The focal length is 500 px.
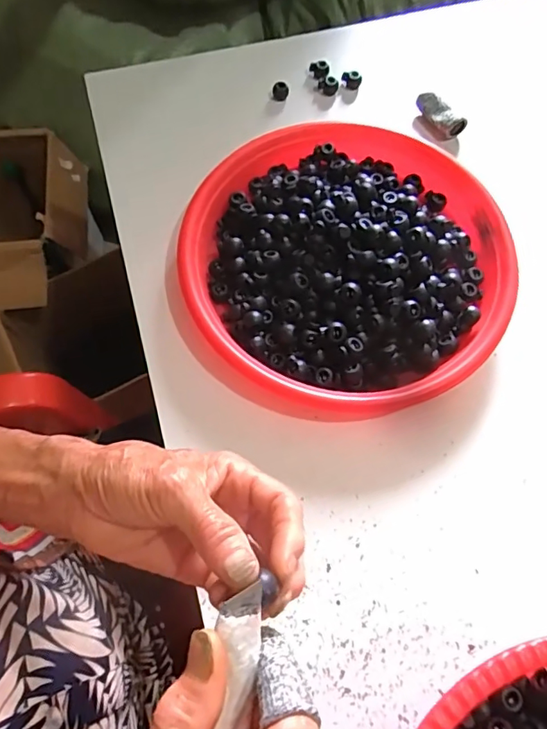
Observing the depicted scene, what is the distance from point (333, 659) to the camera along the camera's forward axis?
31.3cm

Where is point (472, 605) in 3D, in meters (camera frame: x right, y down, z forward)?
(0.129, 0.156, 0.326)

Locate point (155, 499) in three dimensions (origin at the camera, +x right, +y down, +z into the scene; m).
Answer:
(-0.055, 0.063, 0.234)

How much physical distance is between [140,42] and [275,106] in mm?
414

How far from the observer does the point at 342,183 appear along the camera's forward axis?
1.398ft

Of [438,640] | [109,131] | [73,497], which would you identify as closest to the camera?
[73,497]

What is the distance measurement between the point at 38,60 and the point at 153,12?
18.0cm

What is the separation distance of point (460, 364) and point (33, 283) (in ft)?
1.952

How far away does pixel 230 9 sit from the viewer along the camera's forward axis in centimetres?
74.1

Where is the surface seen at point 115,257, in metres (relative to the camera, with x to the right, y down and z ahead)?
(-0.227, -0.154, 0.722)

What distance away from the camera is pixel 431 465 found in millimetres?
356

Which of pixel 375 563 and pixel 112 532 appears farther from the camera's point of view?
pixel 375 563

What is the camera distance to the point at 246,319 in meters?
0.369

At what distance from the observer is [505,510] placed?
34.6 cm

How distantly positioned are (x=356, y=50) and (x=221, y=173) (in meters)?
0.261

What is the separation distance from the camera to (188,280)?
0.364 m

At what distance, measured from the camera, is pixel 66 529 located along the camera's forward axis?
0.268 meters

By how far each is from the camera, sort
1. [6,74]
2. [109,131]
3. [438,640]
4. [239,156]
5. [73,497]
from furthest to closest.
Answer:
[6,74] > [109,131] > [239,156] > [438,640] > [73,497]

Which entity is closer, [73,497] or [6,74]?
[73,497]

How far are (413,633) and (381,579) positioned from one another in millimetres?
37

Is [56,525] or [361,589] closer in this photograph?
[56,525]

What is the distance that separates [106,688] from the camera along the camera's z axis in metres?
0.310

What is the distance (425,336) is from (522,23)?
432 mm
